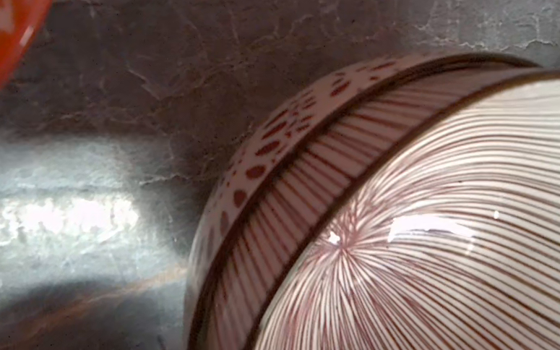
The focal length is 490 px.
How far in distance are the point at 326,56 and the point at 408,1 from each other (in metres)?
0.03

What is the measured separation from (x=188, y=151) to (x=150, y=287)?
0.04m

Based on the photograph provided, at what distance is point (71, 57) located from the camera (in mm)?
119

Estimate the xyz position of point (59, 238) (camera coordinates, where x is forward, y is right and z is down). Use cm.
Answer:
(13.7, -6.4, 1.7)

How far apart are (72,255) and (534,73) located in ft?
0.41

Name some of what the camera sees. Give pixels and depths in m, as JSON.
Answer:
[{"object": "dotted bowl", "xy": [293, 118], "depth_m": 0.097}]

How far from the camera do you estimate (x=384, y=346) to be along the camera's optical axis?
15.6cm

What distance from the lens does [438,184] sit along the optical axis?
14.4 centimetres

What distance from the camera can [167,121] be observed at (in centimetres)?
13.7

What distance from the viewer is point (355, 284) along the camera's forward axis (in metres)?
0.15

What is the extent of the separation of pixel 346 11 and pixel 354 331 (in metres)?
0.09

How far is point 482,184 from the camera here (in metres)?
0.14

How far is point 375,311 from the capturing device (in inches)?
6.17

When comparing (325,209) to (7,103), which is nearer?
(325,209)

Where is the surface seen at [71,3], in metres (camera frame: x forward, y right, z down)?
(0.114, -0.053, -0.040)

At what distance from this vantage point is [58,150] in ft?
0.42

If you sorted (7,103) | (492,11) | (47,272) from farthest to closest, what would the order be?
(492,11) > (47,272) > (7,103)
